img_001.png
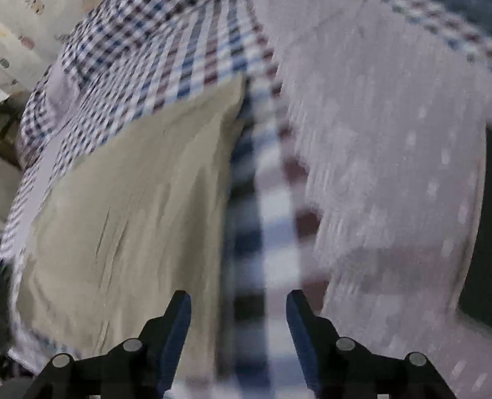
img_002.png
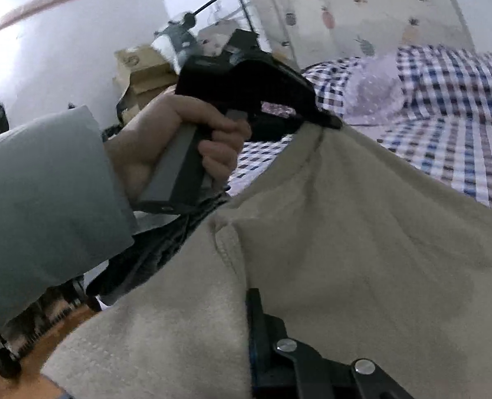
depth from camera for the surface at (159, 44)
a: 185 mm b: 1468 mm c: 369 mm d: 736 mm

b

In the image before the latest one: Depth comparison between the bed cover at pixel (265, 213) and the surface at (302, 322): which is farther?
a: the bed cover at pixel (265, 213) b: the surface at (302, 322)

a

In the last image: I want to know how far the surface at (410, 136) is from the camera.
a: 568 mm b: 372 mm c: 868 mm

a

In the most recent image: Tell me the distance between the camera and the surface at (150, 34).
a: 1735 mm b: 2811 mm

a

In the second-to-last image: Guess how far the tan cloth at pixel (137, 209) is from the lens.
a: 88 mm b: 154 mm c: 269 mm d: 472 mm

c

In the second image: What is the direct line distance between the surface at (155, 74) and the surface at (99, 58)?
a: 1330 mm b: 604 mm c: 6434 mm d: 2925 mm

b

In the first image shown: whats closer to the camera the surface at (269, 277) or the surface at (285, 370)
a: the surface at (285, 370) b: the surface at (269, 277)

a

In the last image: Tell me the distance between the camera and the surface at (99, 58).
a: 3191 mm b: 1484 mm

b

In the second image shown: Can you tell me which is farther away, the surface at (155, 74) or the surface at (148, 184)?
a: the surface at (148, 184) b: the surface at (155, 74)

b

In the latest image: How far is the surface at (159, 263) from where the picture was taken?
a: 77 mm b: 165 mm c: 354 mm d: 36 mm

c

